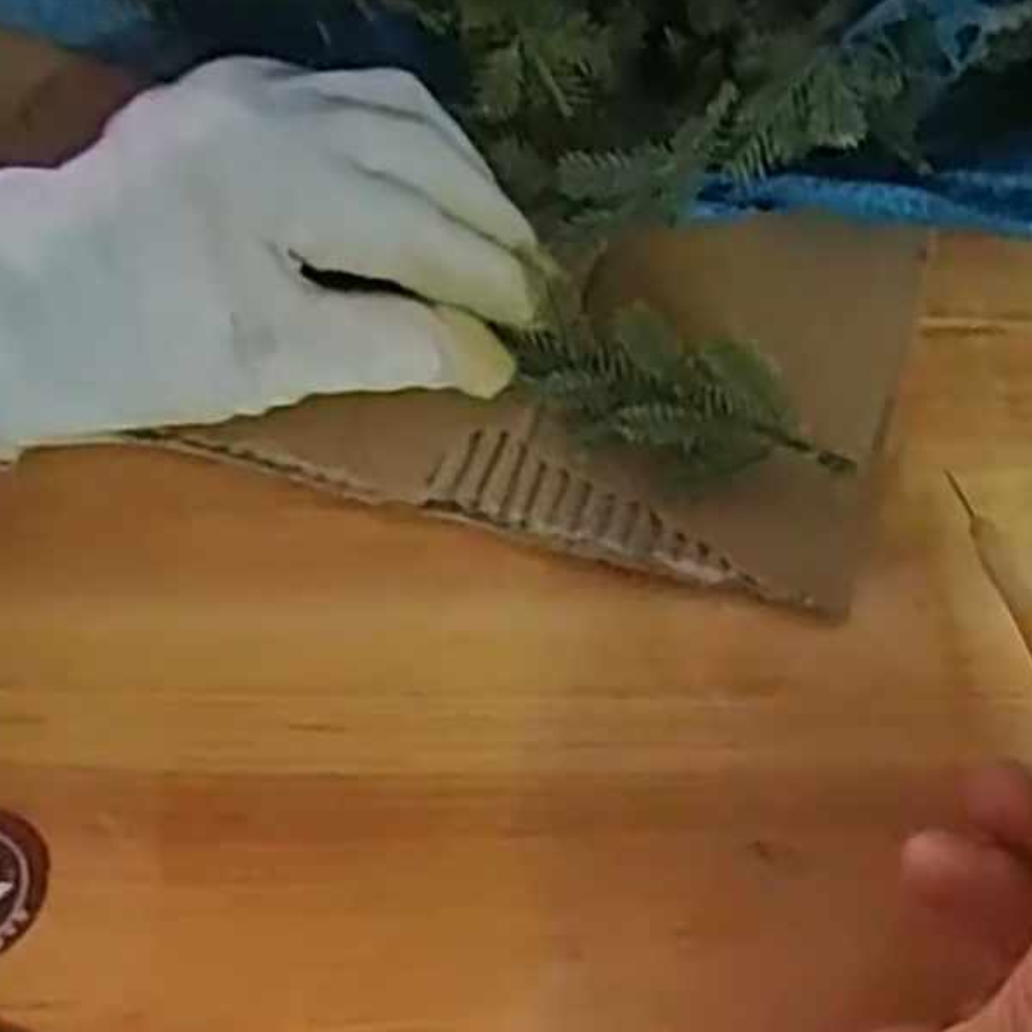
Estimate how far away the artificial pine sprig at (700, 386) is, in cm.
31.9
